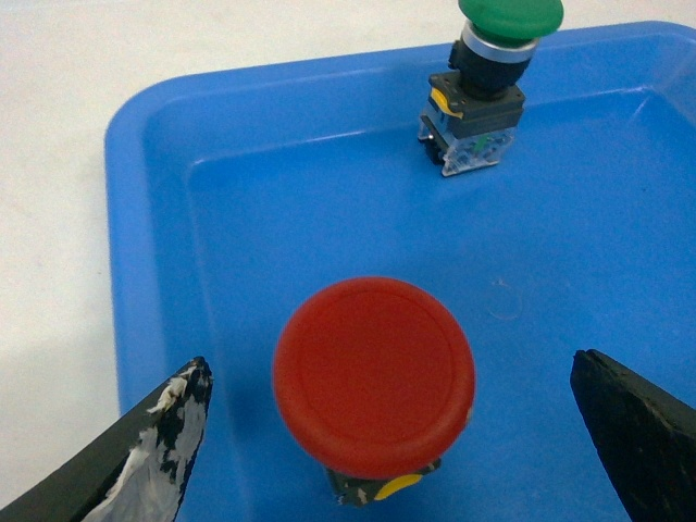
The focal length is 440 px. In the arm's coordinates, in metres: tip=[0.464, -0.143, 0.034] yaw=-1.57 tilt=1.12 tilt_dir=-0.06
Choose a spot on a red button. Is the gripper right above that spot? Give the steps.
Red button: pixel (375, 376)
Going straight down, the gripper lands at: (395, 371)
Error right in the picture ≈ -0.007 m
Error up in the picture ≈ -0.008 m
Picture right, in the arm's axes = (cos(yaw), sin(yaw)) = (cos(-1.57), sin(-1.57)) = (0.001, -1.000)
Picture up, in the arm's axes = (-sin(yaw), cos(yaw)) = (1.000, 0.001)
Move = error right · picture right + error up · picture up = -0.007 · (0.001, -1.000) + (-0.008) · (1.000, 0.001) = (-0.008, 0.007) m
Target = tip + move = (0.464, -0.143) + (-0.008, 0.007) = (0.456, -0.136) m
Length of the move = √((-0.008)² + 0.007²) = 0.011 m
Lined up (within 0.02 m)? 0.011 < 0.02, so yes
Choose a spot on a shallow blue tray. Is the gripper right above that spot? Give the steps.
Shallow blue tray: pixel (125, 218)
Going straight down, the gripper lands at: (395, 371)
Error right in the picture ≈ -0.084 m
Error up in the picture ≈ 0.062 m
Picture right, in the arm's axes = (cos(yaw), sin(yaw)) = (cos(-1.57), sin(-1.57)) = (0.001, -1.000)
Picture up, in the arm's axes = (-sin(yaw), cos(yaw)) = (1.000, 0.001)
Move = error right · picture right + error up · picture up = -0.084 · (0.001, -1.000) + 0.062 · (1.000, 0.001) = (0.062, 0.084) m
Target = tip + move = (0.464, -0.143) + (0.062, 0.084) = (0.526, -0.059) m
Length of the move = √(0.062² + 0.084²) = 0.104 m
Lined up (within 0.02 m)? 0.104 ≥ 0.02, so no
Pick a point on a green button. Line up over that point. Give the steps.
Green button: pixel (488, 91)
Going straight down, the gripper lands at: (395, 371)
Error right in the picture ≈ 0.048 m
Error up in the picture ≈ 0.122 m
Picture right, in the arm's axes = (cos(yaw), sin(yaw)) = (cos(-1.57), sin(-1.57)) = (0.001, -1.000)
Picture up, in the arm's axes = (-sin(yaw), cos(yaw)) = (1.000, 0.001)
Move = error right · picture right + error up · picture up = 0.048 · (0.001, -1.000) + 0.122 · (1.000, 0.001) = (0.122, -0.048) m
Target = tip + move = (0.464, -0.143) + (0.122, -0.048) = (0.586, -0.191) m
Length of the move = √(0.122² + (-0.048)²) = 0.131 m
Lined up before the move (within 0.02 m)? 0.131 ≥ 0.02, so no
